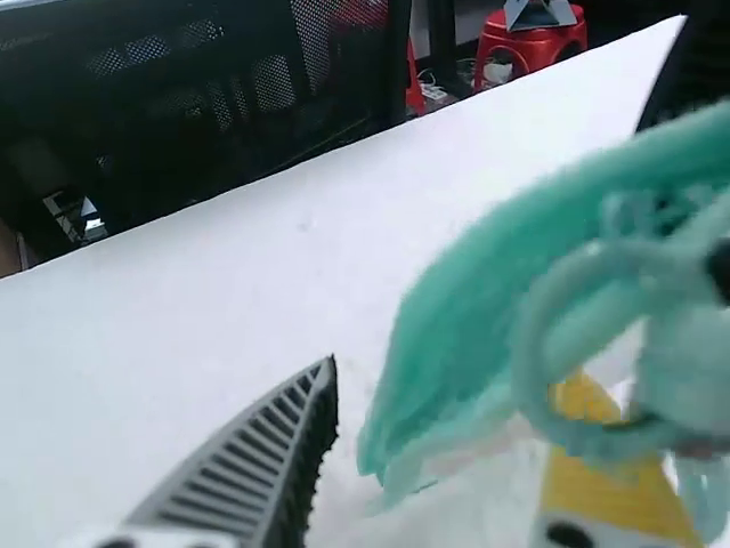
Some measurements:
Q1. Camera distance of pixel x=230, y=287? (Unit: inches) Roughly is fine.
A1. about 16 in

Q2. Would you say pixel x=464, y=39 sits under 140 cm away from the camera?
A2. no

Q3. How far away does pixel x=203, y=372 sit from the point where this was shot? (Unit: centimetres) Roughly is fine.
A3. about 34 cm

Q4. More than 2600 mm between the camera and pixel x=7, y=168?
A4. no

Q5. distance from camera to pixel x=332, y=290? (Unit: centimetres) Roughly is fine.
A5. about 38 cm

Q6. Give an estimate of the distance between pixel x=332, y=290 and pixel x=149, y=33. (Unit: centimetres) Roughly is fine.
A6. about 32 cm

